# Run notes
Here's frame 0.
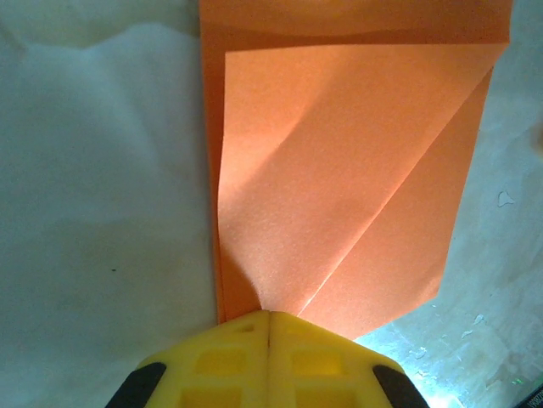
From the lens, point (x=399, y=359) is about 15 cm away.
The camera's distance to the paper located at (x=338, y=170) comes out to 8 cm.
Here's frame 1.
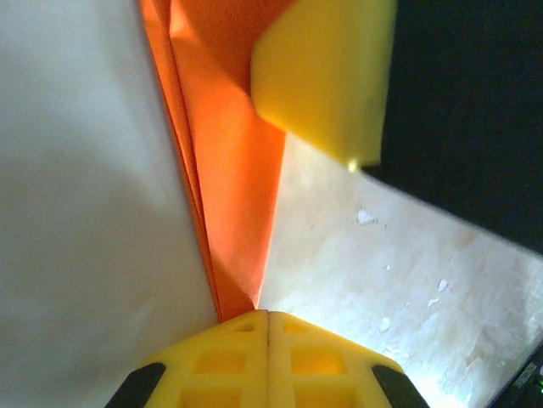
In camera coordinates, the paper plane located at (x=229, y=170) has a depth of 8 cm.
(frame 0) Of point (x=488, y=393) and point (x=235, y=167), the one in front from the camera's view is point (x=235, y=167).
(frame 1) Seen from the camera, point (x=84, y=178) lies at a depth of 6 cm.
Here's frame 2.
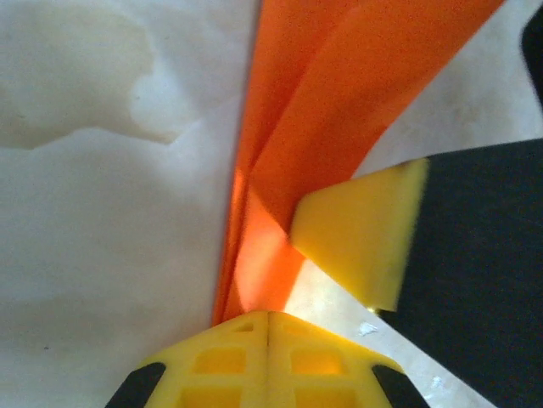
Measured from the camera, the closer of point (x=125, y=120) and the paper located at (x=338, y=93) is point (x=125, y=120).
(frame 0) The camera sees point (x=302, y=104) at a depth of 7 cm.
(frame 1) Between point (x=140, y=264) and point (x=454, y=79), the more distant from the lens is point (x=140, y=264).
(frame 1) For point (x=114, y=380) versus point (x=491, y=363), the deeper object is point (x=491, y=363).
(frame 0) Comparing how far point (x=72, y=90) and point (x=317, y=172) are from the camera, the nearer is point (x=72, y=90).
